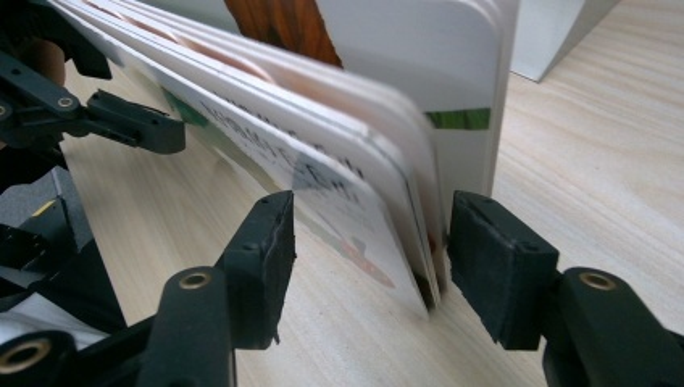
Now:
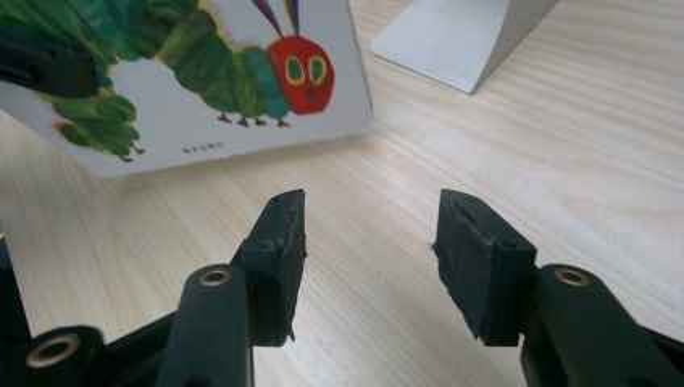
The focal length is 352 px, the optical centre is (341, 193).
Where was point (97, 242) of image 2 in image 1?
[169, 213]
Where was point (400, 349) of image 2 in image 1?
[470, 321]
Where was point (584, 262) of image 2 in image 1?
[656, 248]
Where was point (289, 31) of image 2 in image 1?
moved
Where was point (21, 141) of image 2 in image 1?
hidden
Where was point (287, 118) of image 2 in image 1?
moved
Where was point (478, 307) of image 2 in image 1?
on the gripper
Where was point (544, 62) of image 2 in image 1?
[616, 51]
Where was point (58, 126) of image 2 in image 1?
moved
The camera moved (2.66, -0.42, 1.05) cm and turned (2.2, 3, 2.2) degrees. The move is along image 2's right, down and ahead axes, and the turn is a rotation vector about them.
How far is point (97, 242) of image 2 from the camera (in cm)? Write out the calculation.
In image 1: (169, 213)
Lens distortion: small
Corrected for the turn = (169, 213) rotated by (-2.2, -3, -2.2) degrees = (146, 235)
Disparity in x = 146 - 97 = 49 px
Pixels from centre = 146 - 341 = -195 px
Depth = (focal length * move right - pixels from centre * move ahead) / disparity = (352 * 2.66 - (-195) * 1.05) / 49 = (936.32 - (-204.75)) / 49 = 1141.07 / 49 = 23.3 cm
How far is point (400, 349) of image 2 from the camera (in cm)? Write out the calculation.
In image 1: (470, 321)
Lens distortion: small
Corrected for the turn = (470, 321) rotated by (-2.2, -3, -2.2) degrees = (456, 329)
Disparity in x = 456 - 400 = 56 px
Pixels from centre = 456 - 341 = 115 px
Depth = (focal length * move right - pixels from centre * move ahead) / disparity = (352 * 2.66 - 115 * 1.05) / 56 = (936.32 - 120.75) / 56 = 815.57 / 56 = 14.6 cm
